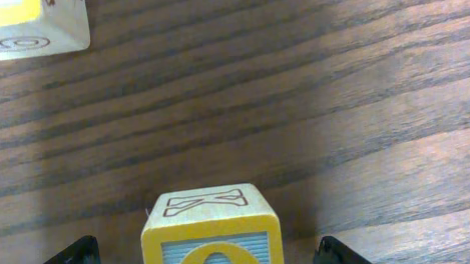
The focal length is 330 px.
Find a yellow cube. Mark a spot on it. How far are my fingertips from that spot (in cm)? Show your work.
Where the fingertips would meet: pixel (201, 255), depth ≈ 9.5 cm
Yellow cube: pixel (212, 243), depth ≈ 6.8 cm
Ahead = object depth - fingertip depth = 6.8 - 9.5 = -2.7 cm
Right of the fingertips ≈ 0.3 cm
Down from the fingertips ≈ -1.2 cm
Straight-line distance = sqrt(ahead^2 + right^2 + down^2) = sqrt((-2.7)^2 + 0.3^2 + (-1.2)^2) = 3.0 cm
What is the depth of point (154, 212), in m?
0.08
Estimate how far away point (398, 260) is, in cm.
10.1
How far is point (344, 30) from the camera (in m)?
0.10
